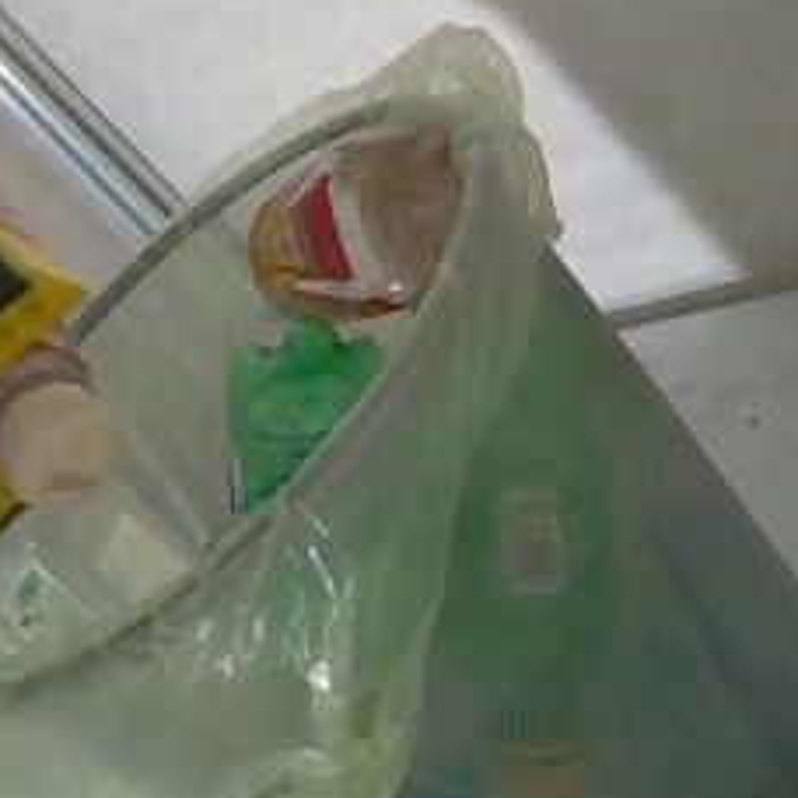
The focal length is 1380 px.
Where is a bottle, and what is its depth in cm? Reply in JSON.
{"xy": [344, 246], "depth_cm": 45.4}
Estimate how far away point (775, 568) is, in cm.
48.7
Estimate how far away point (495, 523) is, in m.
0.388
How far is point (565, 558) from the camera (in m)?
0.404
